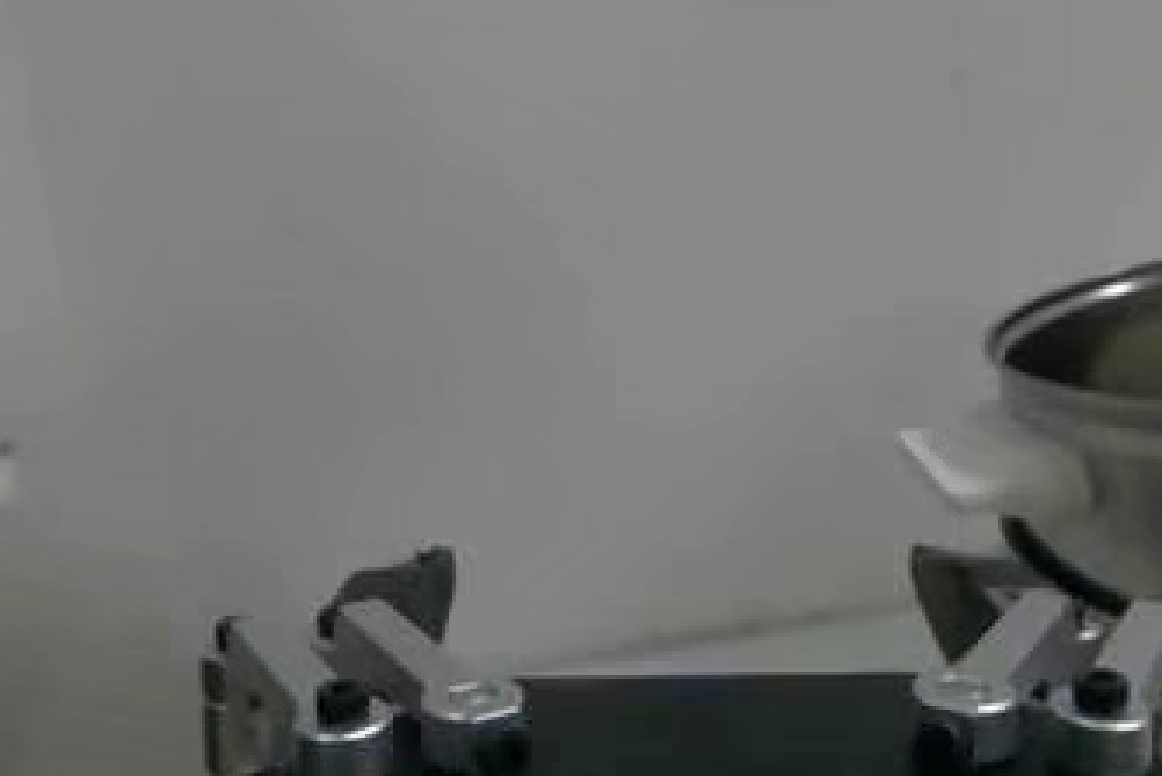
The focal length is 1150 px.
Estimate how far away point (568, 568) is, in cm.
72.0
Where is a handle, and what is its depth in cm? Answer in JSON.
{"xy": [1000, 468], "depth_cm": 37.8}
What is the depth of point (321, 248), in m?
0.673
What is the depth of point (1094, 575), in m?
0.375
